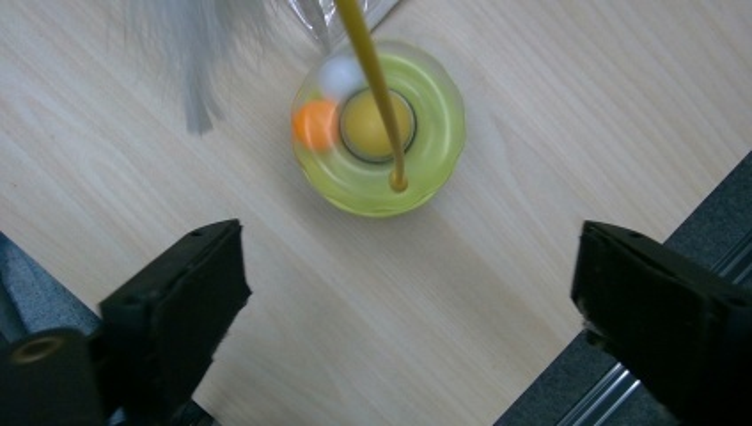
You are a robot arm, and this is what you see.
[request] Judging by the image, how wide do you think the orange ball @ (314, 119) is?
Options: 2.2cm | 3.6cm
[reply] 2.2cm
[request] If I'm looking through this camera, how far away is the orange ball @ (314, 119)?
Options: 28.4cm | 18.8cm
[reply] 18.8cm
